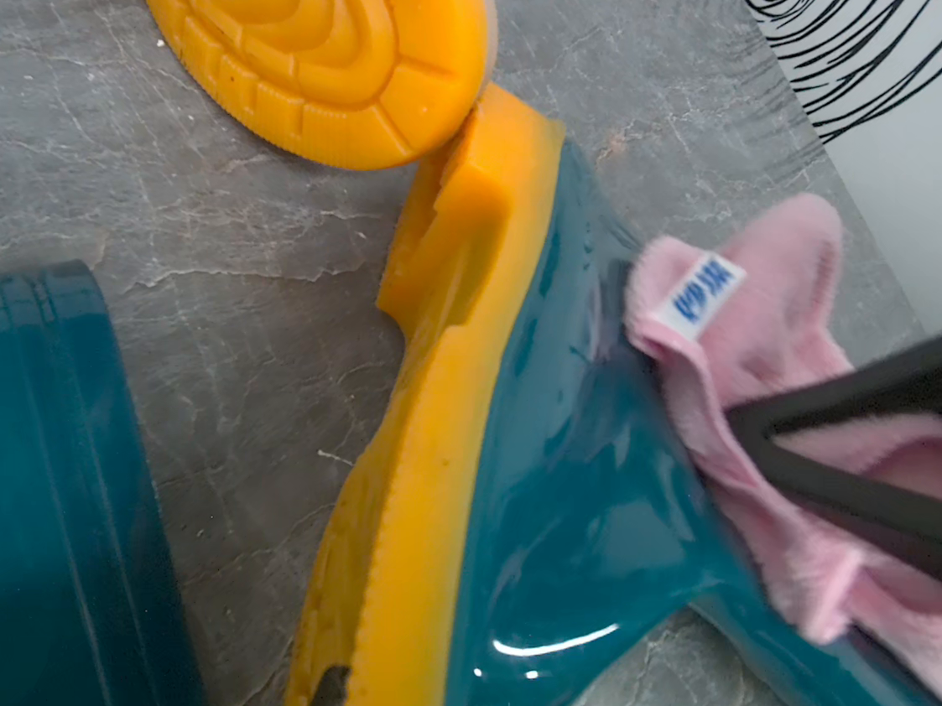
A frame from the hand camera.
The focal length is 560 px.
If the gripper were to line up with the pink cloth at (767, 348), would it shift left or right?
Right for the pink cloth at (767, 348).
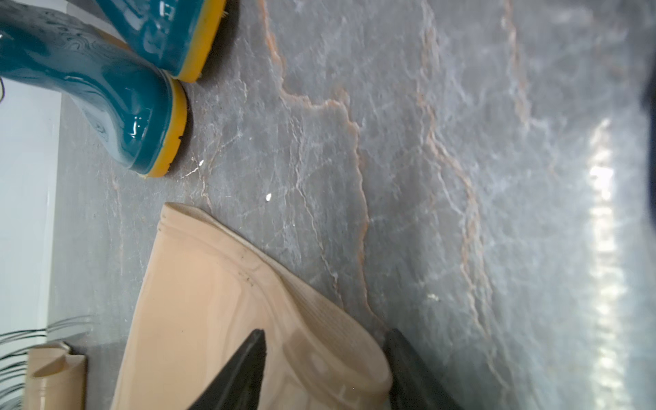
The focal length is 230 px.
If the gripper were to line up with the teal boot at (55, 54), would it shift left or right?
Left for the teal boot at (55, 54).
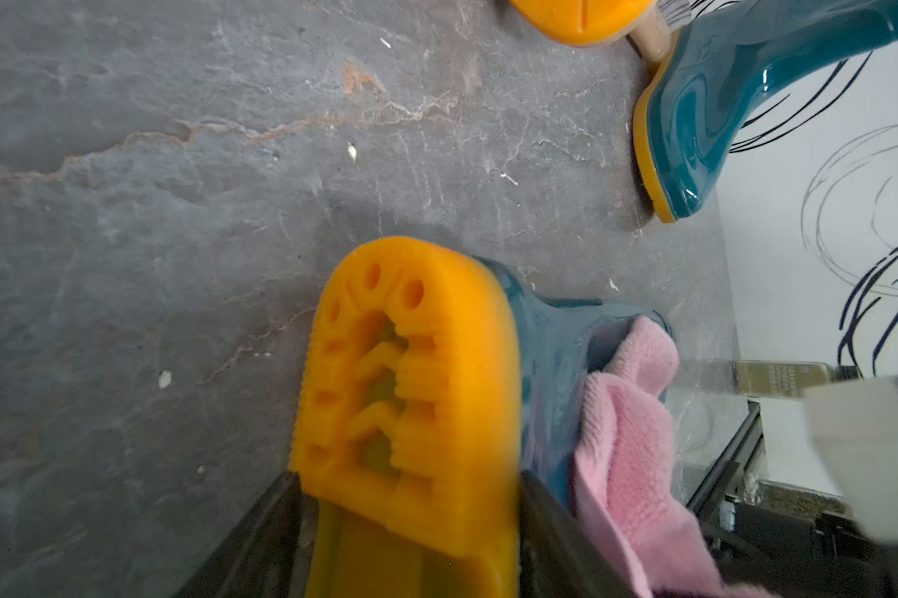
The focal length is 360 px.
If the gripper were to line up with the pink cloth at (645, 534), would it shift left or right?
Right for the pink cloth at (645, 534).
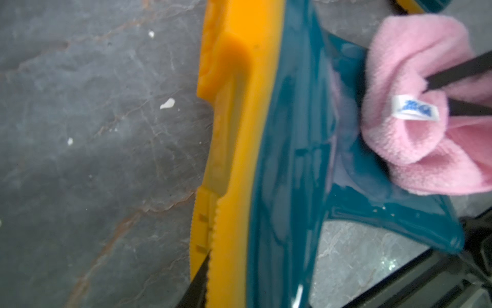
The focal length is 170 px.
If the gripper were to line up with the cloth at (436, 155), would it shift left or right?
Right for the cloth at (436, 155).
